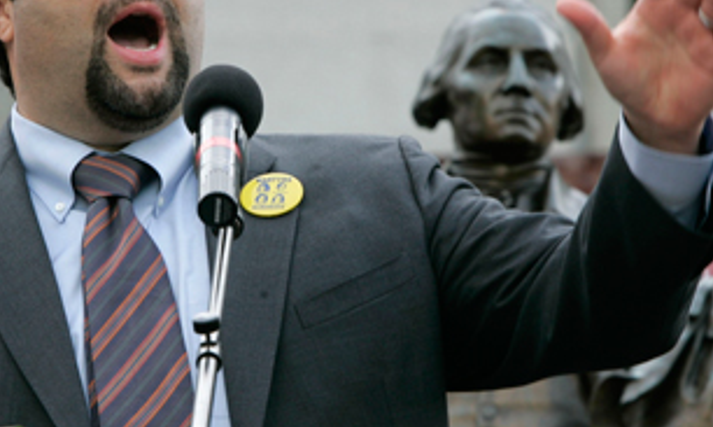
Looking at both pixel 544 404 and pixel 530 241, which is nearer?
pixel 530 241

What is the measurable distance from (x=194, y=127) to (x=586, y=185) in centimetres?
1099

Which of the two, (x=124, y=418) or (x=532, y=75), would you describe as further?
(x=532, y=75)

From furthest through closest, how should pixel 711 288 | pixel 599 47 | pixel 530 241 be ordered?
pixel 711 288 > pixel 530 241 > pixel 599 47

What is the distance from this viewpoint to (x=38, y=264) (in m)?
6.00

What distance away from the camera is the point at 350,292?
19.6 feet

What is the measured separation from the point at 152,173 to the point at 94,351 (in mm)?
568

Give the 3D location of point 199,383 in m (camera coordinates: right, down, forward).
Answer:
(-0.16, 0.18, 4.39)

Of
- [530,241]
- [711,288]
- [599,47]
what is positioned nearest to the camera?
[599,47]

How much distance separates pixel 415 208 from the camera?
6.24 metres

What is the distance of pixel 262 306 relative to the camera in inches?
231

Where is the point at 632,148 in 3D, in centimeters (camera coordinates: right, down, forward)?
(34, -8, 522)

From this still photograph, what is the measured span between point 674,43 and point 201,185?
586 millimetres

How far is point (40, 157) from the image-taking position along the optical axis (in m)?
6.43

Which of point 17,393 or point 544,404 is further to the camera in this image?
point 544,404

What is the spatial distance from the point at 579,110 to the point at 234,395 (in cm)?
448

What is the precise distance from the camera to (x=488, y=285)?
19.5 ft

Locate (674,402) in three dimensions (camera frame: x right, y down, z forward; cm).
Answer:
(67, 40, 897)

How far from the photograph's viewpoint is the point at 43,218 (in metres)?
6.31

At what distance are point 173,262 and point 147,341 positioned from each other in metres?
0.31

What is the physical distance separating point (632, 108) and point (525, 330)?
29.5 inches

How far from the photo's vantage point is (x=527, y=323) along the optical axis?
18.9ft

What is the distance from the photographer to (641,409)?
29.5 feet
